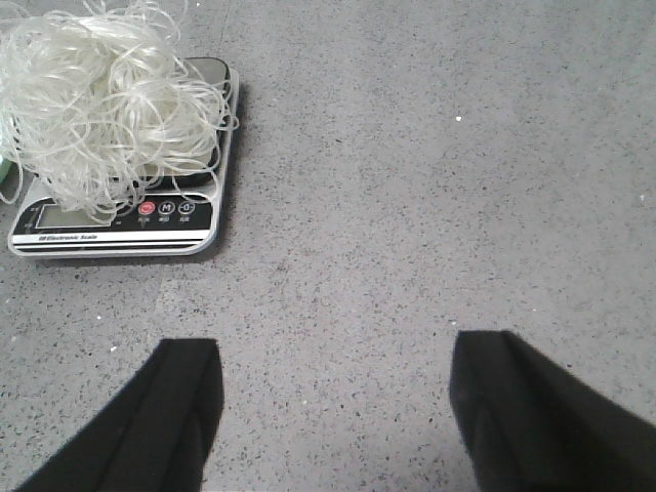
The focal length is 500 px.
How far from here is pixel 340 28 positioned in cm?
53.1

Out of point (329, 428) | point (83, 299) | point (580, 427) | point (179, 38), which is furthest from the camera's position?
point (179, 38)

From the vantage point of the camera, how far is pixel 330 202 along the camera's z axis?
393 millimetres

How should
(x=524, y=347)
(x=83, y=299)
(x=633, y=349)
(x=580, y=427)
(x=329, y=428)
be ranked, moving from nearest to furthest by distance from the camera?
(x=580, y=427), (x=524, y=347), (x=329, y=428), (x=633, y=349), (x=83, y=299)

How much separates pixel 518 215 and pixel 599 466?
329 millimetres

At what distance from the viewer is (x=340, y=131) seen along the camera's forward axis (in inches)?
17.30

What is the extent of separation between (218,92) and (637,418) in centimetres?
38.7

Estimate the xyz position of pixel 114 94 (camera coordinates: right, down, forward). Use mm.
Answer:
(-147, -97, 355)

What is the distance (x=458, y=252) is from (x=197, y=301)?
0.187 meters

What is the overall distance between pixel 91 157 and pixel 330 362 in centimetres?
21.2

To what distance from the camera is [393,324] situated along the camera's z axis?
33.0cm

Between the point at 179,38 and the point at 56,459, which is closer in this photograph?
the point at 56,459

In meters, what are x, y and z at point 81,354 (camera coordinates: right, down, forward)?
(-0.157, 0.077, 0.328)

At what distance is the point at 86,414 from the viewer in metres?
0.305

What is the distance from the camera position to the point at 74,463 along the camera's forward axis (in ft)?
0.264

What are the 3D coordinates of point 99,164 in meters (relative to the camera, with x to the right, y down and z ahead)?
(-0.154, -0.048, 0.349)

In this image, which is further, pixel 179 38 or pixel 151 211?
pixel 179 38

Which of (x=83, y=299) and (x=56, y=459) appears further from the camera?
(x=83, y=299)

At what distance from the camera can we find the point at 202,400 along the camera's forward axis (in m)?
0.105

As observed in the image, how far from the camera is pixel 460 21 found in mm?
530

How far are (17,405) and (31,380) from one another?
1.6cm

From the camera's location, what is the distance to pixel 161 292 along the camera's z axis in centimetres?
35.2

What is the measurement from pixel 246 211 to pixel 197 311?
8.8 centimetres
